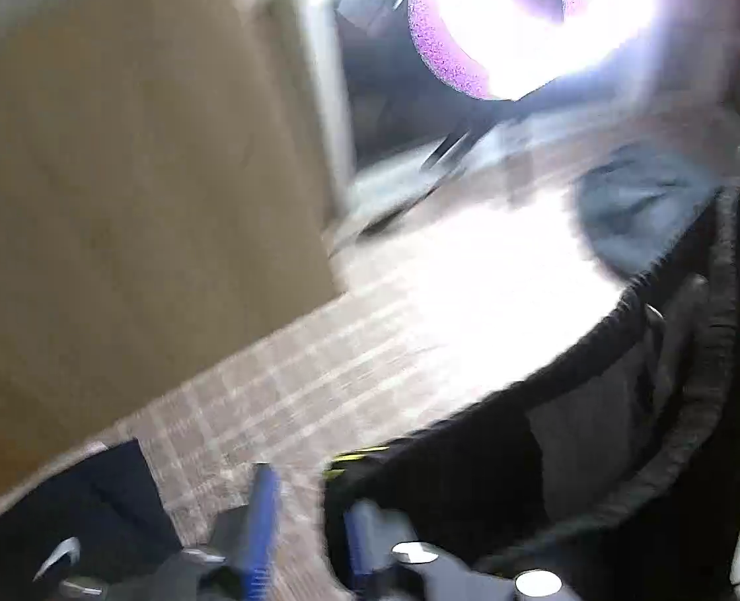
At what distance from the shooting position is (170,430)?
36.6 centimetres

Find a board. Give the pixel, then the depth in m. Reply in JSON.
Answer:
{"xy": [49, 218], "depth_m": 0.225}

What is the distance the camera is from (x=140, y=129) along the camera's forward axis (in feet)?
0.738

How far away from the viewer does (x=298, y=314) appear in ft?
1.426

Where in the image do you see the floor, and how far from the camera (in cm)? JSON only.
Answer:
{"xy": [313, 397], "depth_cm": 38.5}

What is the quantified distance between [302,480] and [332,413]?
0.230ft

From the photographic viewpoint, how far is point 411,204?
548 millimetres

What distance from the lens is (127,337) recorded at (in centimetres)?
31.8

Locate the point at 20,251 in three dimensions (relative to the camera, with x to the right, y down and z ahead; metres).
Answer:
(-0.261, -0.051, 0.225)

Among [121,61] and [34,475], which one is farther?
[34,475]

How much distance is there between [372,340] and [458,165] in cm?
33.5

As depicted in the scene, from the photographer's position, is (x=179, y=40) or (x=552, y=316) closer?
(x=179, y=40)

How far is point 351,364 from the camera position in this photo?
0.406 m

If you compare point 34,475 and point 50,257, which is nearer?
point 50,257

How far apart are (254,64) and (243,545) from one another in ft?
0.920

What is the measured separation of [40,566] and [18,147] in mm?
361

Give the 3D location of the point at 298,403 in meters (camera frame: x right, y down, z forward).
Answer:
(-0.069, 0.100, 0.381)

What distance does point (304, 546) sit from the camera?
29.7 centimetres

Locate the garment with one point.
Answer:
[544, 450]

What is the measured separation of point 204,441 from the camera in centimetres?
35.8
